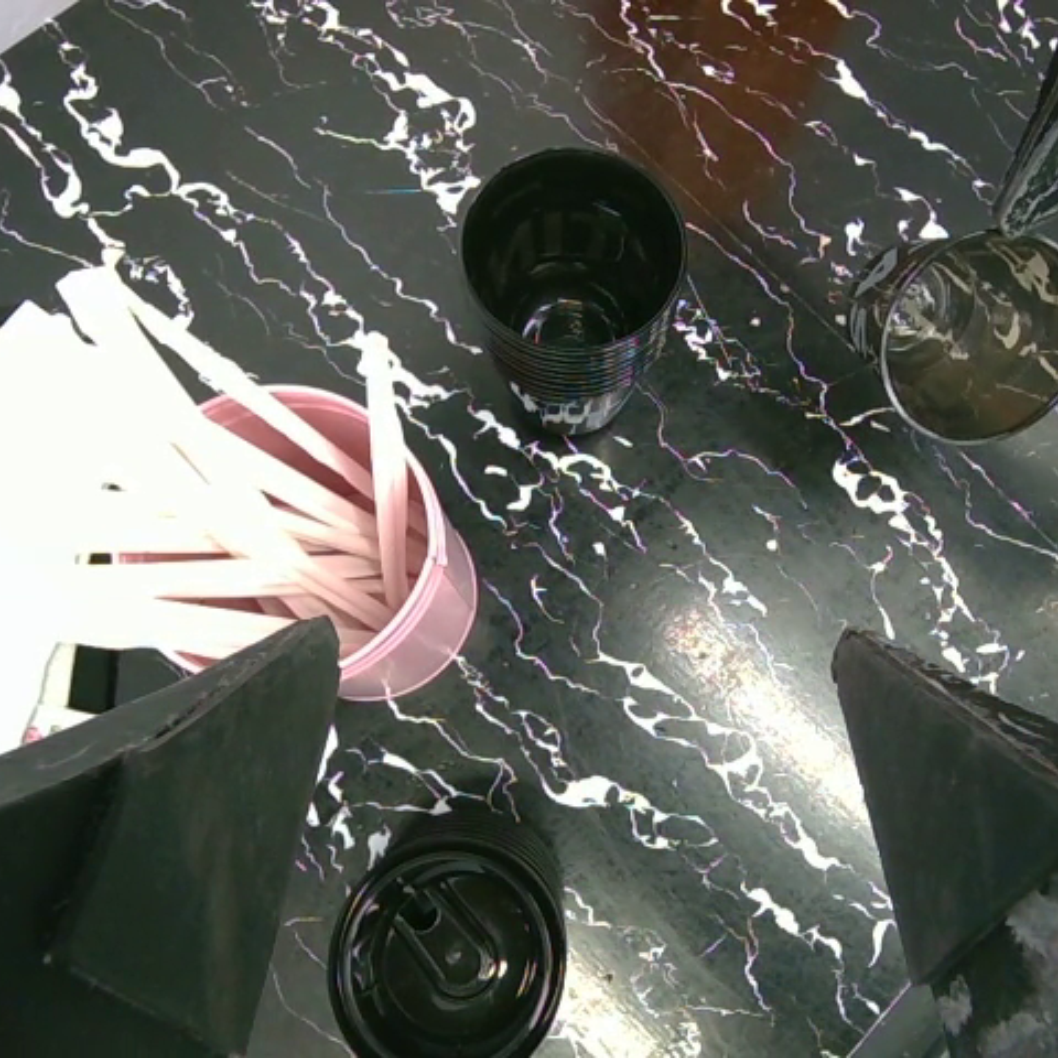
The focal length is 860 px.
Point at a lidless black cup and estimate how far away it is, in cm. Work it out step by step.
Position in the image: (975, 325)
Opposite edges: (958, 238), (989, 438)
Span in the image = √((989 - 958)² + (438 - 238)²) = 202 px
Physical span ≈ 8.1 cm
Depth = focal length × physical span / span in the image = 860 × 8.1 / 202 = 34.5 cm
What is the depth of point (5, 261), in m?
0.463
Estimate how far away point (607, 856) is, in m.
0.418
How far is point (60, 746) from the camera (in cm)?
8.8
